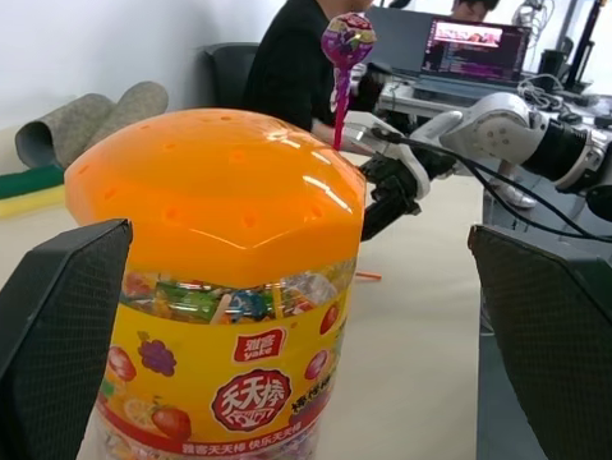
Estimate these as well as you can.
what's the real distance the jar at pixel (225, 322) to the spot at pixel (134, 311)
Answer in meters. Digits only.
0.033
